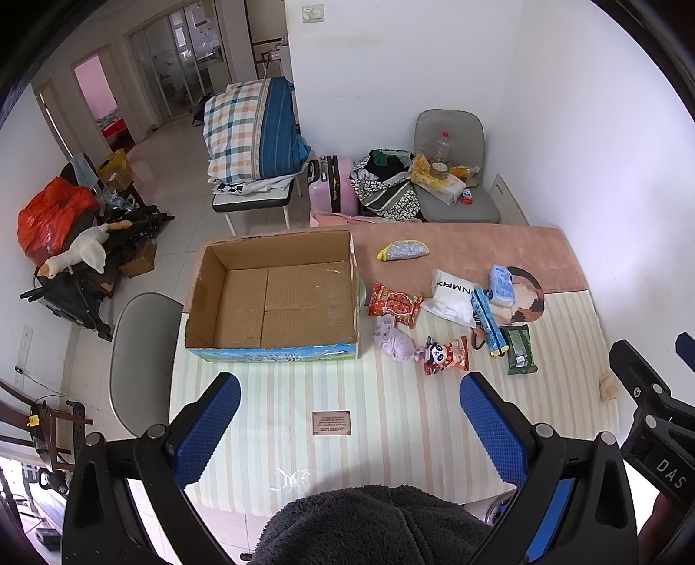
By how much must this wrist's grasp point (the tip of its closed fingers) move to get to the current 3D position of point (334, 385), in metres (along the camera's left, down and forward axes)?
(0.030, 0.145, 0.378)

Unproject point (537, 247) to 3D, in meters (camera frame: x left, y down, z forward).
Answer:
(-0.588, -0.149, 0.671)

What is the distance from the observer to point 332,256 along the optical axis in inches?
24.33

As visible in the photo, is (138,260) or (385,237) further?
(138,260)

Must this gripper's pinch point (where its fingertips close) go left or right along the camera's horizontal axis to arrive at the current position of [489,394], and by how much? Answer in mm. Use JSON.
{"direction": "right", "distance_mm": 57}

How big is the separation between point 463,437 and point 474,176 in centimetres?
128.4

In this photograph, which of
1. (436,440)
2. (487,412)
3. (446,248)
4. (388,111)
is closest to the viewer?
(487,412)

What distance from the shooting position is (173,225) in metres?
1.73

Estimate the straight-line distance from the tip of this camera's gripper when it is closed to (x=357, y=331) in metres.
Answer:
0.32

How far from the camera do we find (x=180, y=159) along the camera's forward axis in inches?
88.60

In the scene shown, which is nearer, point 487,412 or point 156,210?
point 487,412

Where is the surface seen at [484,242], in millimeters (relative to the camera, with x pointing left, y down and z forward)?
(-381, -148, 674)

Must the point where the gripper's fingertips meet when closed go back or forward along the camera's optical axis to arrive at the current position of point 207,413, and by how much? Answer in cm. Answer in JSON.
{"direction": "back", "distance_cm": 4.8}

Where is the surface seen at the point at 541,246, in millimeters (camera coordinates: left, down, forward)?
(-607, -155, 674)

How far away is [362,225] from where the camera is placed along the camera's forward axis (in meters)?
0.70

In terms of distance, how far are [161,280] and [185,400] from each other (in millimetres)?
1398

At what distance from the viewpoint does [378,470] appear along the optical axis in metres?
0.43

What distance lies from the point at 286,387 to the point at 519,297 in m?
0.60

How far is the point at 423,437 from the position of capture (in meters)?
0.45

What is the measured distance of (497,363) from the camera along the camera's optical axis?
0.52 m

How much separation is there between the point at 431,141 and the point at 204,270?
117.1cm

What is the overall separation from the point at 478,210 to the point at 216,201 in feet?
4.30

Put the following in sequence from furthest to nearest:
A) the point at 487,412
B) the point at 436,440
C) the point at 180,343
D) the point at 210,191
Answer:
the point at 210,191, the point at 180,343, the point at 436,440, the point at 487,412

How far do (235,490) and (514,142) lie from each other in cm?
154.9

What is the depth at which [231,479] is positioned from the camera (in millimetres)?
408

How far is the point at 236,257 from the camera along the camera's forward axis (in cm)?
59.4

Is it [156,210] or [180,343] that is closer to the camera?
[180,343]
